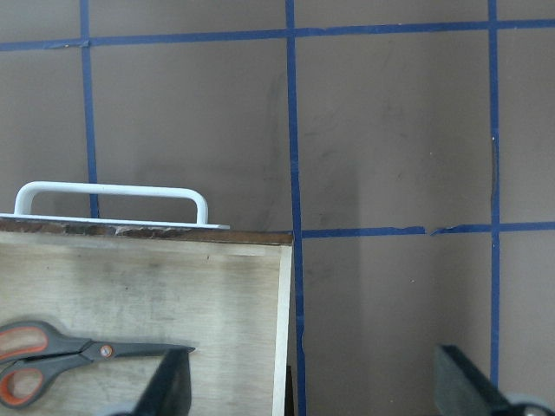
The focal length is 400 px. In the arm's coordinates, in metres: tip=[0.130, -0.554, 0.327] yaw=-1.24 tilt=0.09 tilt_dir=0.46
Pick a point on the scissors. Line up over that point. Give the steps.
Scissors: at (43, 353)
Spot straight below the gripper: (293, 256)
Offset right in the image ≈ -0.226 m
Offset up in the image ≈ -0.068 m
Image right, in the arm's axes = (cos(yaw), sin(yaw)) = (cos(-1.24), sin(-1.24)) = (0.325, -0.946)
Image up, in the arm's axes = (-sin(yaw), cos(yaw)) = (0.946, 0.325)
Move = offset right · image right + offset up · image up = -0.226 · (0.325, -0.946) + (-0.068) · (0.946, 0.325) = (-0.138, 0.192) m
New position = tip + move = (0.130, -0.554) + (-0.138, 0.192) = (-0.008, -0.362) m
Distance to move = √((-0.138)² + 0.192²) = 0.236 m
Lined up before the move (within 0.02 m)? 0.236 ≥ 0.02, so no
